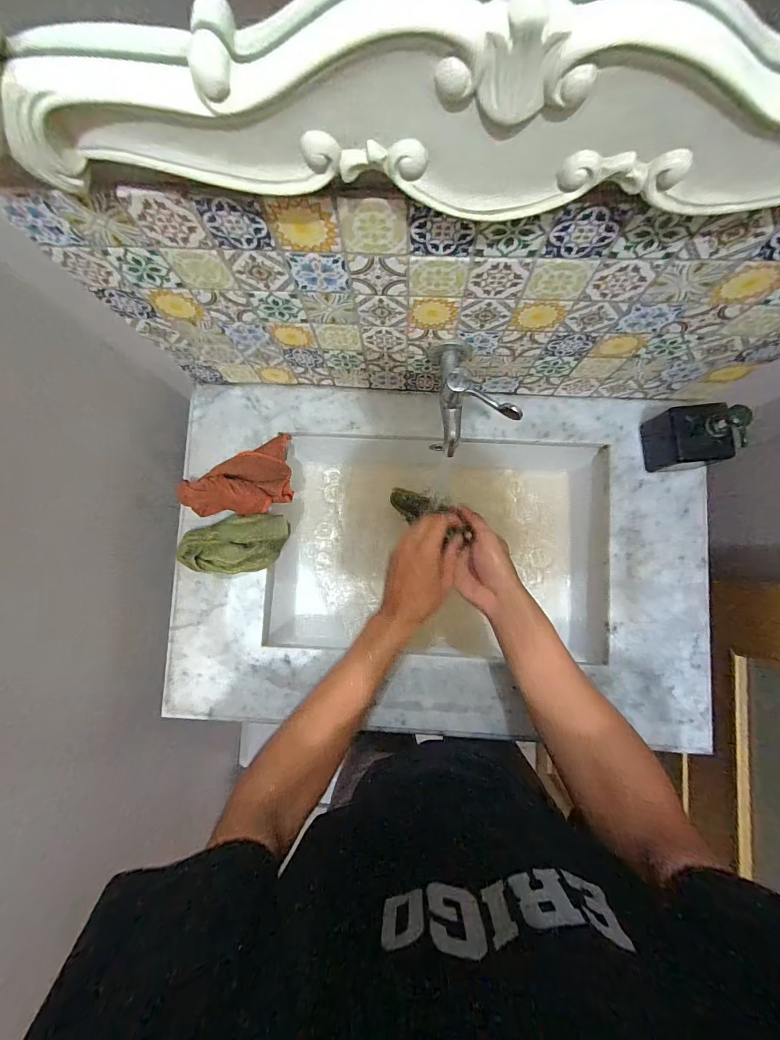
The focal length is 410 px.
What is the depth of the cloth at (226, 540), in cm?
53.2
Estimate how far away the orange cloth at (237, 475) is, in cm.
53.2
